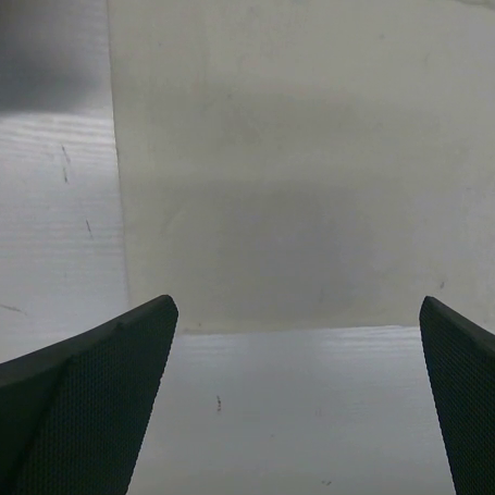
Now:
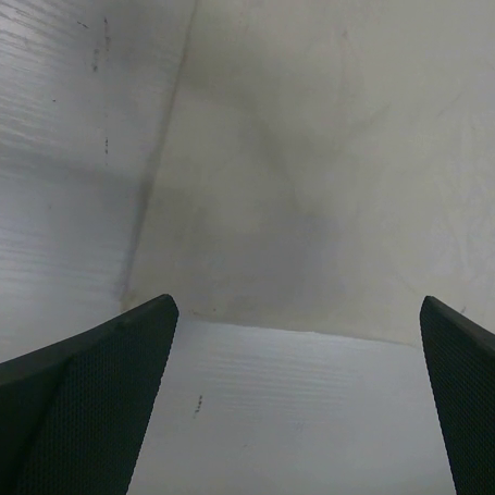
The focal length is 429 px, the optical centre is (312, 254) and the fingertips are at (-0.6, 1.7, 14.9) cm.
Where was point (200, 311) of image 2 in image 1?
[201, 326]
